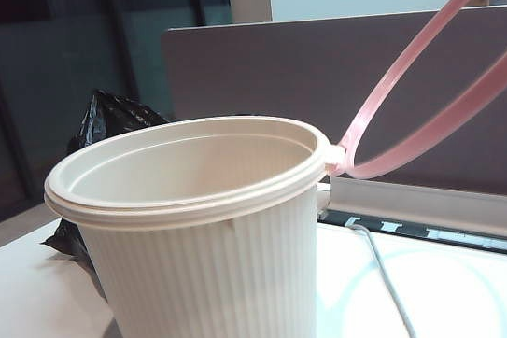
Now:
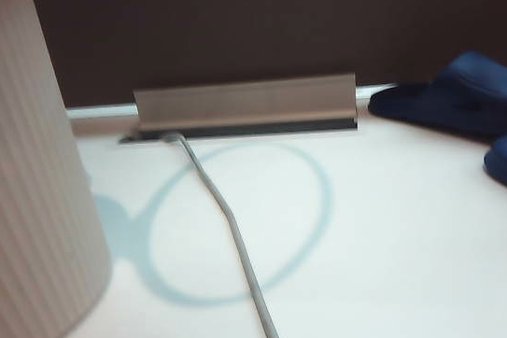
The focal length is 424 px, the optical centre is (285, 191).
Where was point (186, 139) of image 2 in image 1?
[371, 233]
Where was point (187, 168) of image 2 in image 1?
[371, 265]
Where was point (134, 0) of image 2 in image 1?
[348, 106]
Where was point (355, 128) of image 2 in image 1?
out of view
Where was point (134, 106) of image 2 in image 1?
[328, 185]
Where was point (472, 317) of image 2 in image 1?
out of view
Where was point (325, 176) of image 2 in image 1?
[504, 311]
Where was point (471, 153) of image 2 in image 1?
out of view
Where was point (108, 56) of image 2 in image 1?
hidden
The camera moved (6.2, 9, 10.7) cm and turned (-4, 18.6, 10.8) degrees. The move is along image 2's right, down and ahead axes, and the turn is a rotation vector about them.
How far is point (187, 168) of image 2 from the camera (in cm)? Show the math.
Match in image 1: (371, 265)
Lens distortion: small
With the camera's turn undone = (371, 265) rotated by (4, -18.6, -10.8) degrees = (242, 230)
Shift in y = 230 − 168 = 62 px
Pixels from centre = 230 − 191 = 39 px
Depth = (focal length × move down − pixels from centre × move ahead) ÷ shift = (424 × 9 − 39 × 10.7) ÷ 62 = (3816 − 417.3) ÷ 62 = 3398.7 ÷ 62 = 54.8 cm
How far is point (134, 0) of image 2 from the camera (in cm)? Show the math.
Match in image 1: (348, 106)
Lens distortion: small
With the camera's turn undone = (348, 106) rotated by (4, -18.6, -10.8) degrees = (189, 76)
Shift in y = 76 − 0 = 76 px
Pixels from centre = 76 − 191 = -115 px
Depth = (focal length × move down − pixels from centre × move ahead) ÷ shift = (424 × 9 − (-115) × 10.7) ÷ 76 = (3816 − (-1230.5)) ÷ 76 = 5046.5 ÷ 76 = 66.4 cm
